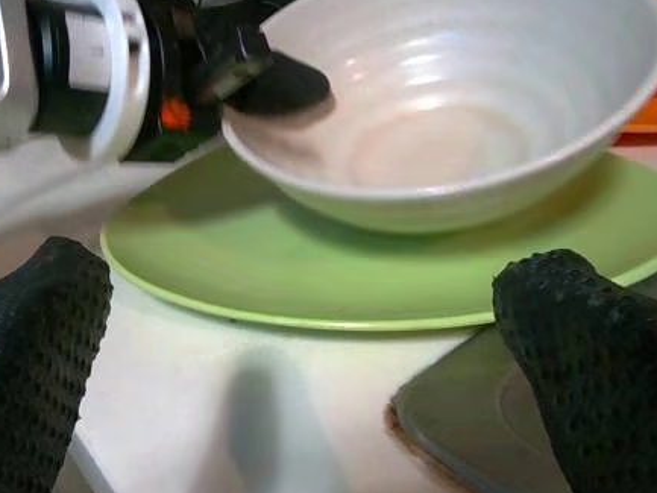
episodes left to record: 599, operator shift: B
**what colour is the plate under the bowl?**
The plate is light green.

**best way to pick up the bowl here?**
Pinch the rim gently, keep it level.

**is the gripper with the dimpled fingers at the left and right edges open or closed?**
It's open, with its two fingers well apart.

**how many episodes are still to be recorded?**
599 episodes

**How far is the green plate seen at [393, 272] from me, looking through this camera? Reply in plain English.**
Depth: 23.1 centimetres.

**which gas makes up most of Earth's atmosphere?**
Nitrogen

